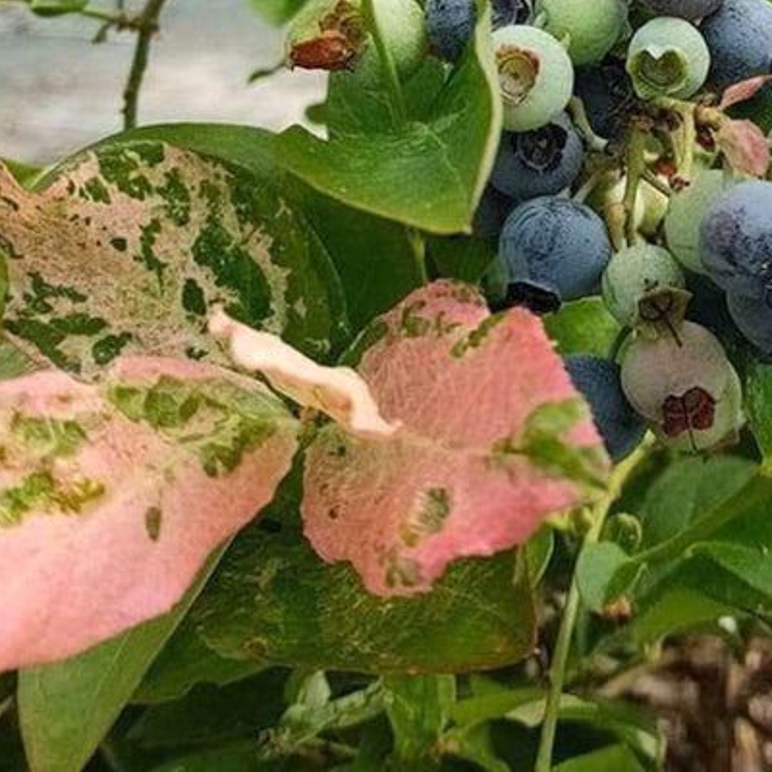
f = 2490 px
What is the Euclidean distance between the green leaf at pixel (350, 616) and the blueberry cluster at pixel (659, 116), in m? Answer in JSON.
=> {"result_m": 0.073}
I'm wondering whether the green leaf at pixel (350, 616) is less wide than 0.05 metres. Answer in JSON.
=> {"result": true}
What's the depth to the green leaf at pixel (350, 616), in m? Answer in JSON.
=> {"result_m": 0.308}
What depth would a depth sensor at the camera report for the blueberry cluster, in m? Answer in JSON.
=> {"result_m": 0.310}
